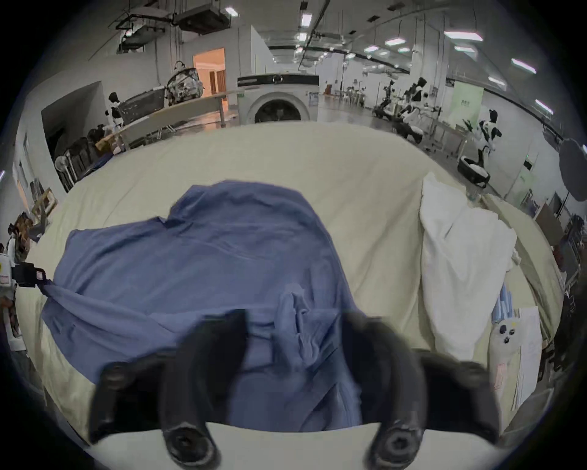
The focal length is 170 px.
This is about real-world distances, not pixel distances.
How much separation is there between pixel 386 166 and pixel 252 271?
0.415 m

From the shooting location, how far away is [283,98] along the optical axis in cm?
98.2

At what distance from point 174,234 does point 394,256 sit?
0.316 m

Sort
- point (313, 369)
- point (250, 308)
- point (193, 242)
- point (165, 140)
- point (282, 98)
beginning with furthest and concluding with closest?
point (282, 98), point (165, 140), point (193, 242), point (250, 308), point (313, 369)

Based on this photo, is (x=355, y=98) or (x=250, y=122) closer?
(x=250, y=122)

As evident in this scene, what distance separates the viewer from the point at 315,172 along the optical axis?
344 millimetres

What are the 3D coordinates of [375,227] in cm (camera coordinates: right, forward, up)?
(12.4, 24.2, 1.1)

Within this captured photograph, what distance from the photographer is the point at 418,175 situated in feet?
1.246

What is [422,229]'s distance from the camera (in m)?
0.240

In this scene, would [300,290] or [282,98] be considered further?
[282,98]

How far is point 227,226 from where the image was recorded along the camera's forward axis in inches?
8.89

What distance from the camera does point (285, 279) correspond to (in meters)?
0.188

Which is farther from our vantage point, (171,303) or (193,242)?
(193,242)

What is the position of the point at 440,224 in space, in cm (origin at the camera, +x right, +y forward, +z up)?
(25.4, 23.0, 1.8)

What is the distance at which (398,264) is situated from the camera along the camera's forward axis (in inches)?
7.85

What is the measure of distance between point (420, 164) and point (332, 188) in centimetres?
39.8

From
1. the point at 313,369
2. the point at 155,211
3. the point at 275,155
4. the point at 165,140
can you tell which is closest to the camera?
the point at 313,369

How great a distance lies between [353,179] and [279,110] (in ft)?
3.668

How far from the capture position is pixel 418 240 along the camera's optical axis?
226mm

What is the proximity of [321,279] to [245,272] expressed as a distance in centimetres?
8.7

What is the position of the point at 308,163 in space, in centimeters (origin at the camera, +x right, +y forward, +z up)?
(3.5, 37.2, 16.3)

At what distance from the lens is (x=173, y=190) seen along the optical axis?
30.9 cm

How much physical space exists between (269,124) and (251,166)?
0.433 metres
